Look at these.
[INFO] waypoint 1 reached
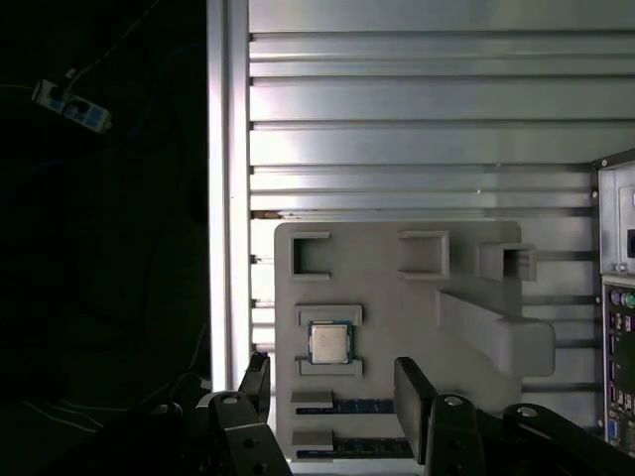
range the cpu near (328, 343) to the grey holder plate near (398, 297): 2.9 in
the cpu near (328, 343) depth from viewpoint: 13.1 in
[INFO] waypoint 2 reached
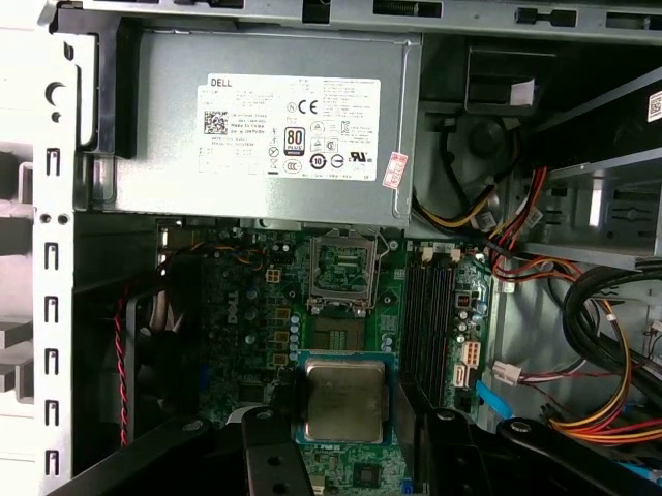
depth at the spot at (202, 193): 7.0 in
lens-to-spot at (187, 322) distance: 10.5 in
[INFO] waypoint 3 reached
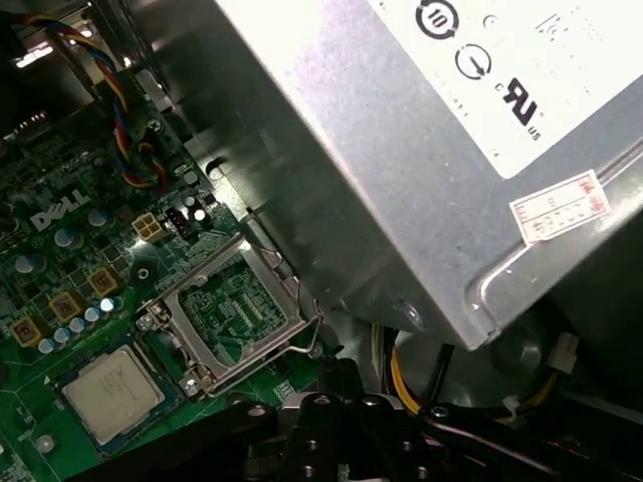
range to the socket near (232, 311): 7.4 in
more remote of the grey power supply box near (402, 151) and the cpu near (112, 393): the cpu
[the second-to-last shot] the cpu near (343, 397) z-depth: 6.1 in
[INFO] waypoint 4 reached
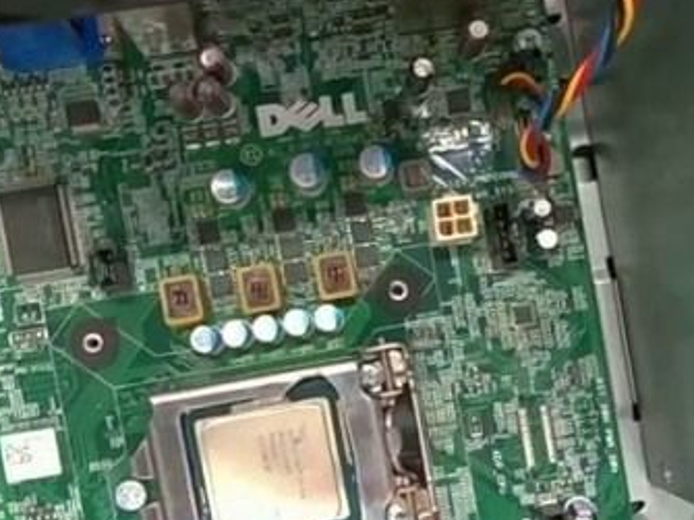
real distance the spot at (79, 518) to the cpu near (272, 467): 2.0 in
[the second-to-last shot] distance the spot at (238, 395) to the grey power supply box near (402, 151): 6.3 in
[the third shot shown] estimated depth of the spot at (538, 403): 7.8 in
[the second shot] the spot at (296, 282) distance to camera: 12.7 in
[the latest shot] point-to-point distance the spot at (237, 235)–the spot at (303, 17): 2.2 in
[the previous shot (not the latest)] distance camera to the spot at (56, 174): 7.3 in
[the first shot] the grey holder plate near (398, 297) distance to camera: 13.6 in
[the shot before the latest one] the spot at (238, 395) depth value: 7.3 in
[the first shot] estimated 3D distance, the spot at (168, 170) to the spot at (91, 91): 13.2 in
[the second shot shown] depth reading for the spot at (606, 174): 9.4 in
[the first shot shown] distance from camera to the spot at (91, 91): 46.6 in
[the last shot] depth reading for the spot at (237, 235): 8.2 in
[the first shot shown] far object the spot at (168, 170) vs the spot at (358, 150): the spot at (168, 170)
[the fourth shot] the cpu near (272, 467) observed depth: 7.7 in
